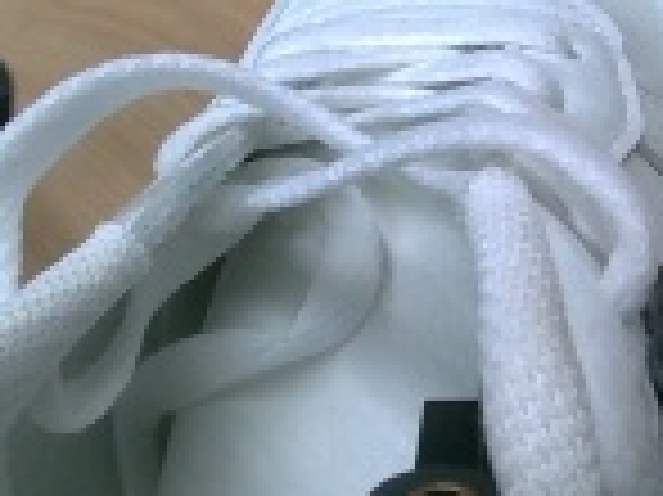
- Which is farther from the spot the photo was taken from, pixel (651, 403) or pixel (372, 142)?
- Pixel (372, 142).
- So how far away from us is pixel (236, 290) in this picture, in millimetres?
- 130 mm.
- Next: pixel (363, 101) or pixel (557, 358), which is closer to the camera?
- Pixel (557, 358).
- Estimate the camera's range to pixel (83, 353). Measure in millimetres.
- 104 mm.
